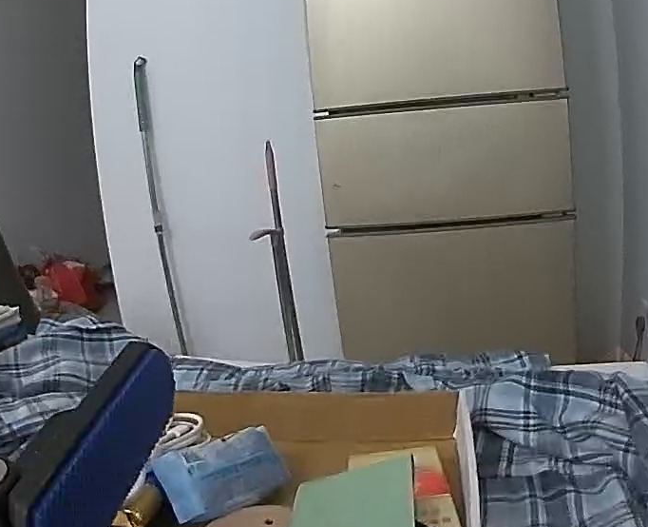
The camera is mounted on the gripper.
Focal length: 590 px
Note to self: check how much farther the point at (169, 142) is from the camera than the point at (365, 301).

The point at (169, 142) is 0.56 metres farther back.

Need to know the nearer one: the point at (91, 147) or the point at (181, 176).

That would be the point at (181, 176).

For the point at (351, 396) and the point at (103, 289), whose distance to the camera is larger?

Looks like the point at (103, 289).

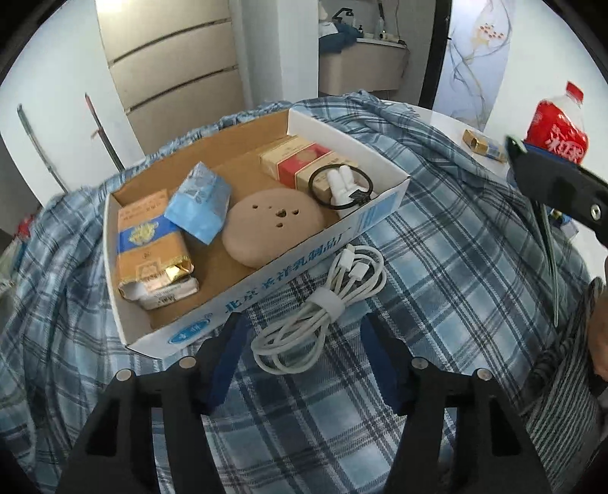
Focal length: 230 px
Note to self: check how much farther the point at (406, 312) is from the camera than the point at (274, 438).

The point at (406, 312) is 0.04 metres farther back.

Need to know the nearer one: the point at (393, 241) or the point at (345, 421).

That would be the point at (345, 421).

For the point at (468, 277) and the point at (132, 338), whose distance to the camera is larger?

Looks like the point at (468, 277).

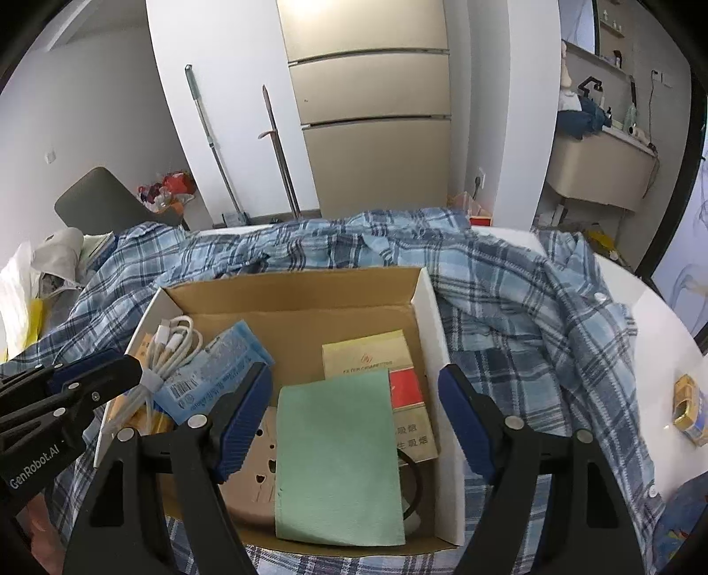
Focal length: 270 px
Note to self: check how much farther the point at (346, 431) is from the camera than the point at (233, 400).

The point at (346, 431) is 0.05 metres farther back.

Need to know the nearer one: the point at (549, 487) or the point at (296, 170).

That would be the point at (549, 487).

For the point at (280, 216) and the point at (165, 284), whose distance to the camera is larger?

Looks like the point at (280, 216).

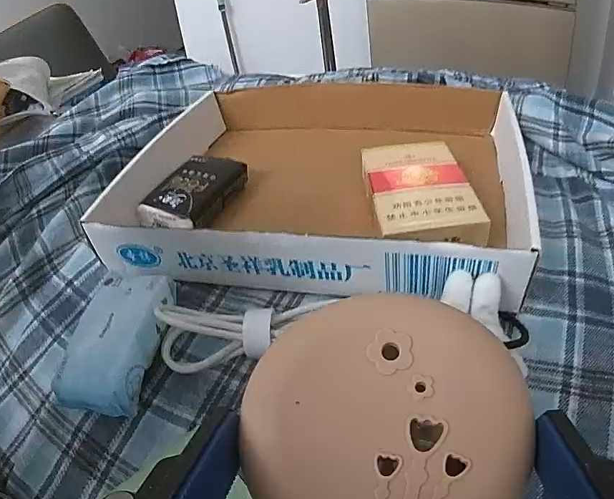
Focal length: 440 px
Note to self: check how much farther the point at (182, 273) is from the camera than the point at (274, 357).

The point at (182, 273) is 0.12 metres farther back.

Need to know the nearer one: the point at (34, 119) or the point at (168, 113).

That would be the point at (168, 113).

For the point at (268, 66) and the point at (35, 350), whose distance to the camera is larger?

Looks like the point at (268, 66).

